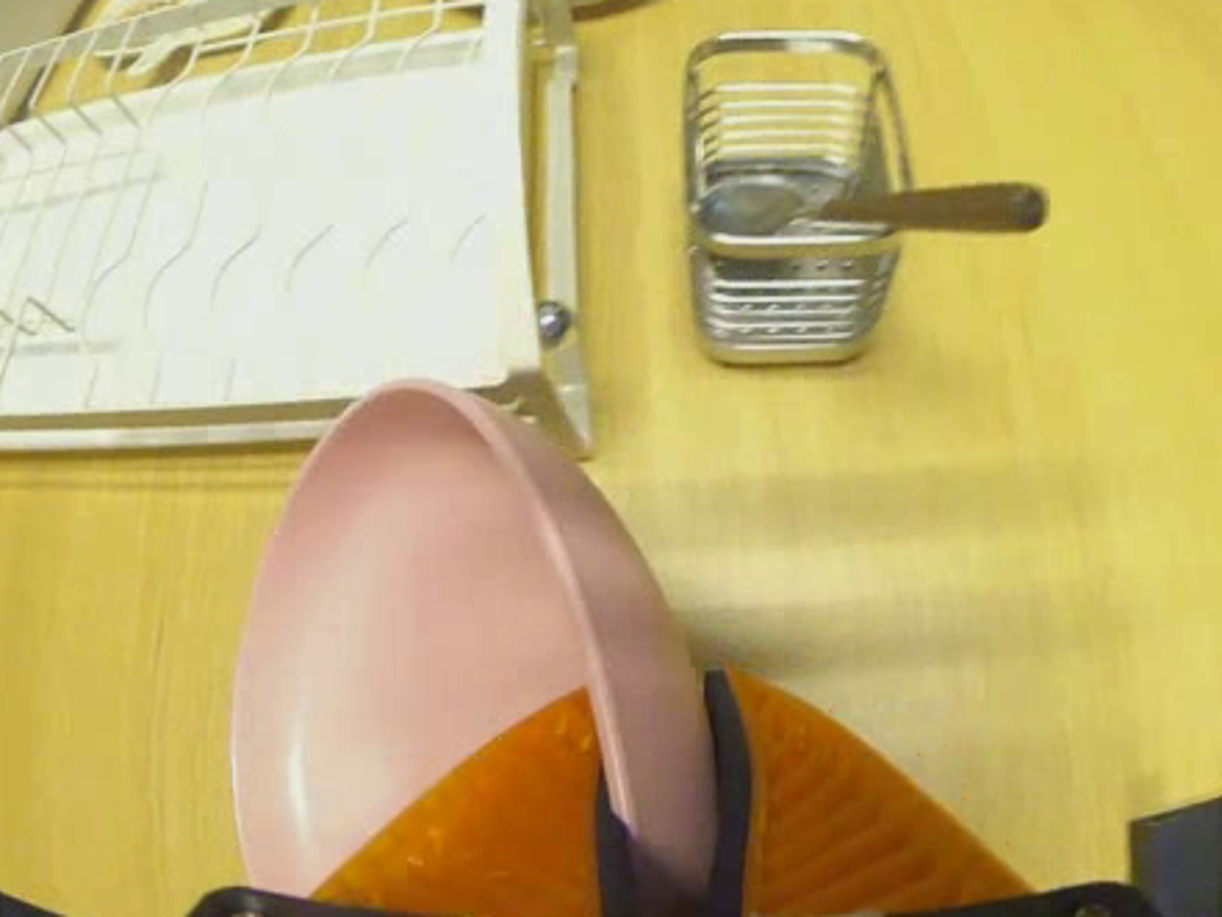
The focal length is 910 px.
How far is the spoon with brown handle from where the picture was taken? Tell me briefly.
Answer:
Estimated at 0.359m.
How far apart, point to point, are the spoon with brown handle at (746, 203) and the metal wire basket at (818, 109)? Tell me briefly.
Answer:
Roughly 0.052m.
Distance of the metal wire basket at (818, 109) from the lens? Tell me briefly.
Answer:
Roughly 0.336m.
